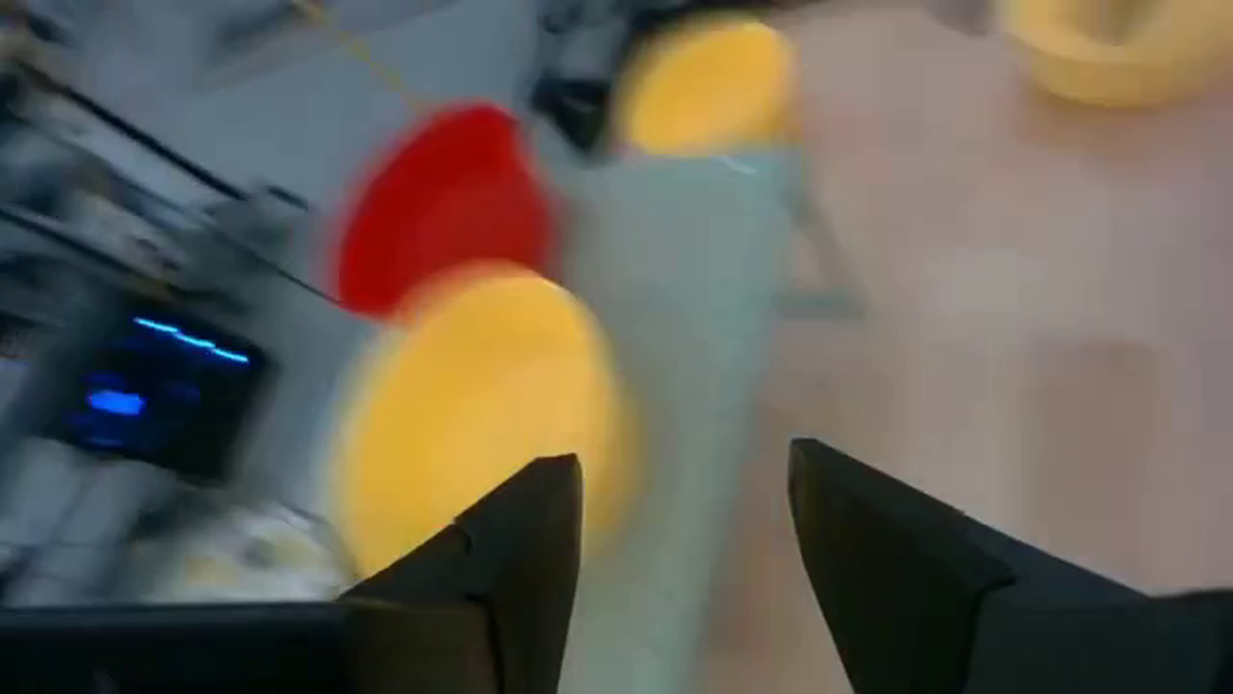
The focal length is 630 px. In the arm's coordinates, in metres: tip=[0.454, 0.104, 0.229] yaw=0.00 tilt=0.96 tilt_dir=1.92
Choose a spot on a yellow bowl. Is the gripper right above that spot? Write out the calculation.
Yellow bowl: at (482, 417)
Spot straight below the gripper: (866, 620)
Gap right in the picture ≈ -0.112 m
Gap up in the picture ≈ 0.064 m
Picture right, in the arm's axes = (cos(yaw), sin(yaw)) = (cos(0.00), sin(0.00)) = (1.000, 0.000)
Picture up, in the arm's axes = (-sin(yaw), cos(yaw)) = (0.000, 1.000)
Move = gap right * picture right + gap up * picture up = -0.112 * (1.000, 0.000) + 0.064 * (0.000, 1.000) = (-0.112, 0.064) m
Goal = tip + move = (0.454, 0.104) + (-0.112, 0.064) = (0.342, 0.168) m
Length of the move = sqrt((-0.112)^2 + 0.064^2) = 0.129 m
Lined up (within 0.02 m)? 0.129 >= 0.02, so no
